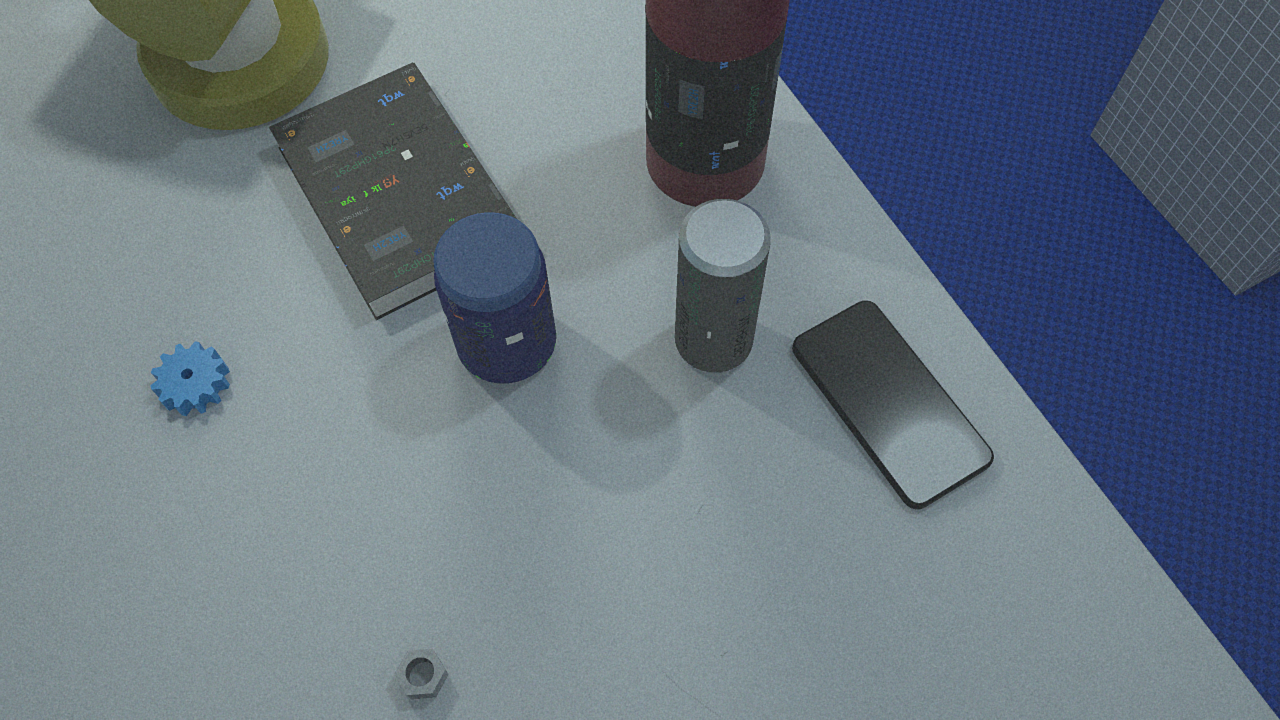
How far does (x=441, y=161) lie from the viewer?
0.825 meters

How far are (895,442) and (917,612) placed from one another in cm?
10.8

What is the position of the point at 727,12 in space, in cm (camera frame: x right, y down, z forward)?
(5.0, -19.8, 66.0)

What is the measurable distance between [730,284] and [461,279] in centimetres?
15.7

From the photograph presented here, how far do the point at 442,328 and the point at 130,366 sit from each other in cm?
21.0

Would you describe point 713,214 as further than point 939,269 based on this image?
No

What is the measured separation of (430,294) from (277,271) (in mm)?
111

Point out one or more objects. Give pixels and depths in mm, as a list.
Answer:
- nut (411, 663): 683 mm
- jar (495, 297): 676 mm

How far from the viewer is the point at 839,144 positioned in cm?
197.2

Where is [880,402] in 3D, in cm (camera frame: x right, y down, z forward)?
(15.7, 2.8, 75.7)

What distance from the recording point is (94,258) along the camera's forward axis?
821 mm

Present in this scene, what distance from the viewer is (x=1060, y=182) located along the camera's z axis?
6.345 feet

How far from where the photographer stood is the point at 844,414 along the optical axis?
754 millimetres

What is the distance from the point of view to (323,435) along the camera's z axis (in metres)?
0.759

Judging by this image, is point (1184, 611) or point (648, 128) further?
point (648, 128)

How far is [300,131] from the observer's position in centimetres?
83.8

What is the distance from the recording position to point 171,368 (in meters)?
0.765
